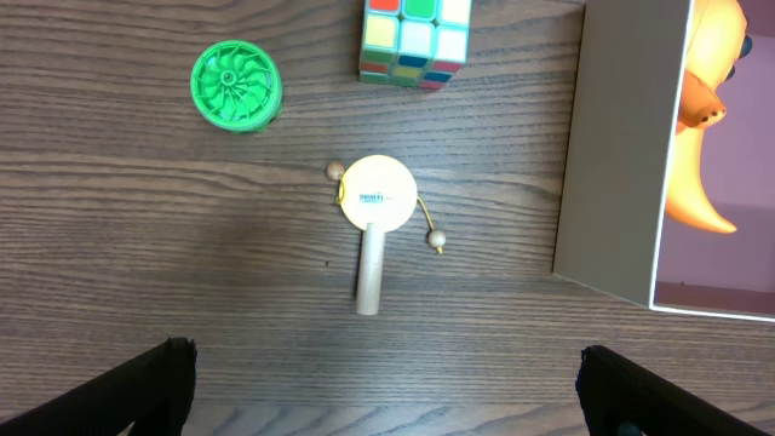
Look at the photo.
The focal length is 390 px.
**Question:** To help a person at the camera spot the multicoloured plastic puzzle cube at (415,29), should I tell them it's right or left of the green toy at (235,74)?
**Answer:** Right

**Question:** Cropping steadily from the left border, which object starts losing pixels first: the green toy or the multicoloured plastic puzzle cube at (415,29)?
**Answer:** The green toy

